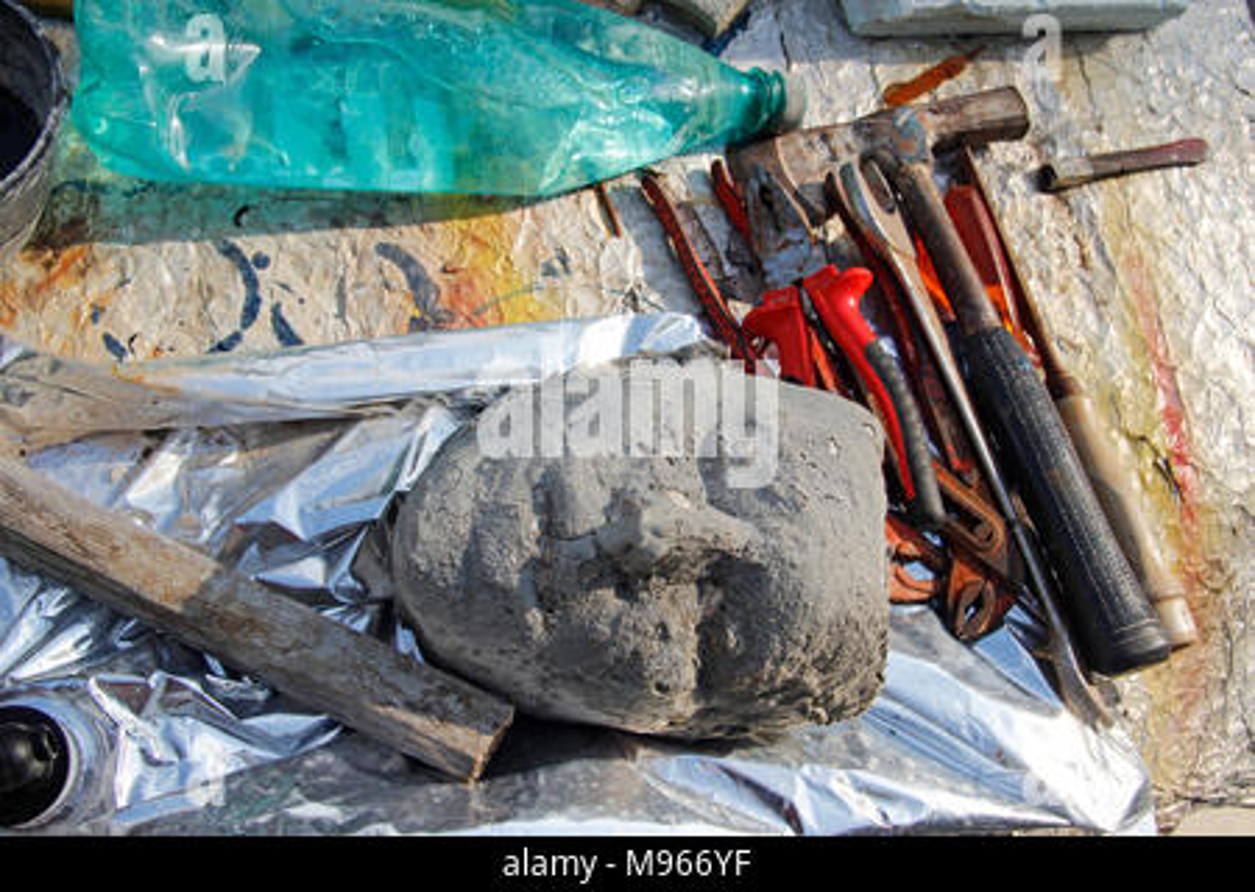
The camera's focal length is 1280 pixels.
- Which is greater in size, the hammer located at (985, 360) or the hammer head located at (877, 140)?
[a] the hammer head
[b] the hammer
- b
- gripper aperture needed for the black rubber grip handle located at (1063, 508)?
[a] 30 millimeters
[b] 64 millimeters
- a
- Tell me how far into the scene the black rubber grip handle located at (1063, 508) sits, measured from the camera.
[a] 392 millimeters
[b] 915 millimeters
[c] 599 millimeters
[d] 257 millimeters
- c
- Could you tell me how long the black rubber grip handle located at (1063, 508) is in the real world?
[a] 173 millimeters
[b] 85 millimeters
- a
